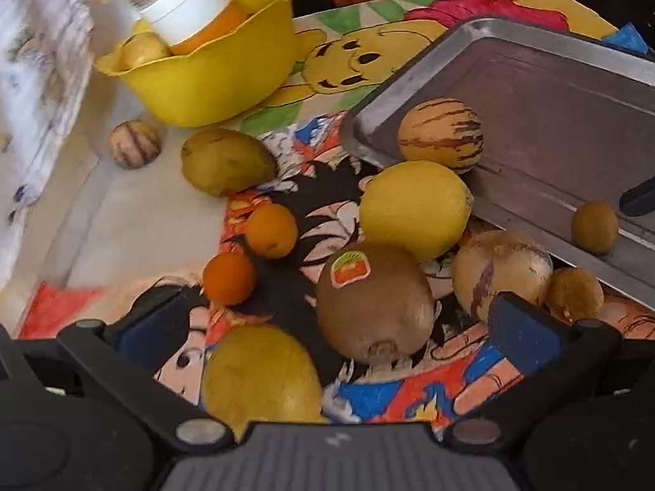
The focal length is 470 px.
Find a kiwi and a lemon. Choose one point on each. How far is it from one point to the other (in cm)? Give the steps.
Kiwi: at (374, 297), depth ≈ 20.2 cm
Lemon: at (417, 206), depth ≈ 23.5 cm
Difference in the image plane ≈ 4.5 cm
Depth difference = 23.5 - 20.2 = 3.3 cm
Distance = √(difference in the image plane² + depth difference²) = √(4.5² + 3.3²) = 5.6 cm
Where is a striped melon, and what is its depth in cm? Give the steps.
Pixel: (442, 132)
Edges: (401, 122), (483, 142)
Apparent size = √((483 - 401)² + (142 - 122)²) = 84 px
Actual size ≈ 5.2 cm
Depth = focal length · actual size / apparent size = 470 · 5.2 / 84 = 29.1 cm
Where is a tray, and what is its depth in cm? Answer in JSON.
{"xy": [582, 118], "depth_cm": 30.1}
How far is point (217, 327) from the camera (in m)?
0.265
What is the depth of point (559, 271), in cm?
20.8
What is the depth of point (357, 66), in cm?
46.9
